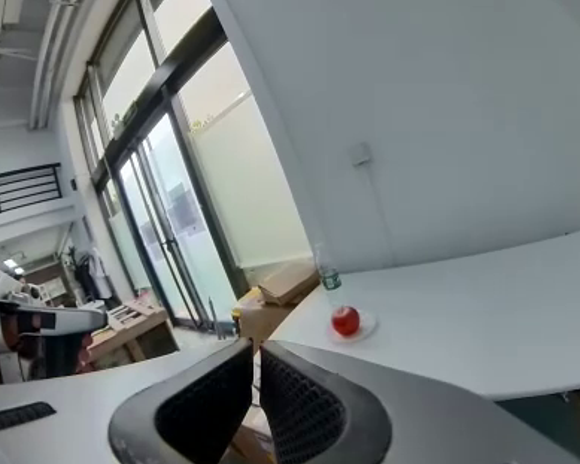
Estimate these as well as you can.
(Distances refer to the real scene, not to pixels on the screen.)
The vector from the point at (412, 163) to the point at (340, 248) has a length of 487 mm.
The offset in depth of the point at (63, 88) relative to the point at (382, 196) is 1267 mm.
Behind the point at (267, 97), at a greater camera distance, sits the point at (108, 90), by 1154 mm.
The camera sees the point at (225, 146) at a depth of 1539 mm.
The estimated depth of the point at (340, 248) from the camera is 1077 mm.
